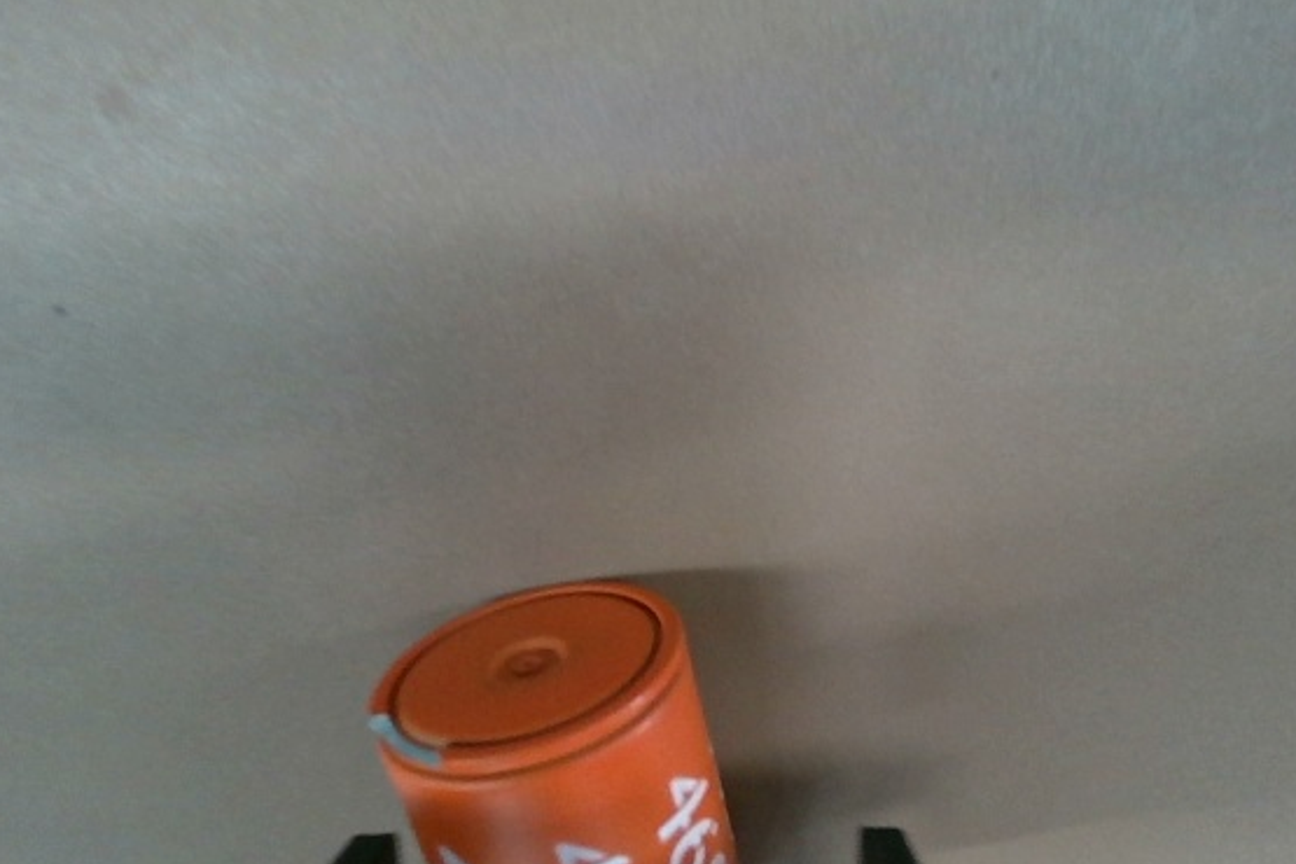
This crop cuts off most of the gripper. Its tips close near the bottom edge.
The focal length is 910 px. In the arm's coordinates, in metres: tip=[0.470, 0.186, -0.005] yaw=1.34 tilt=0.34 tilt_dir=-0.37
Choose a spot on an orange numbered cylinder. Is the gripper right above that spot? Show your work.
Orange numbered cylinder: at (538, 725)
Where the gripper would land: (632, 861)
Gap right in the picture ≈ -0.008 m
Gap up in the picture ≈ 0.052 m
Picture right, in the arm's axes = (cos(yaw), sin(yaw)) = (cos(1.34), sin(1.34)) = (0.229, 0.973)
Picture up, in the arm's axes = (-sin(yaw), cos(yaw)) = (-0.973, 0.229)
Move = gap right × picture right + gap up × picture up = -0.008 × (0.229, 0.973) + 0.052 × (-0.973, 0.229) = (-0.052, 0.004) m
New position = tip + move = (0.470, 0.186) + (-0.052, 0.004) = (0.418, 0.190) m
Length of the move = √((-0.052)² + 0.004²) = 0.052 m
Lined up (within 0.02 m)? 0.052 ≥ 0.02, so no
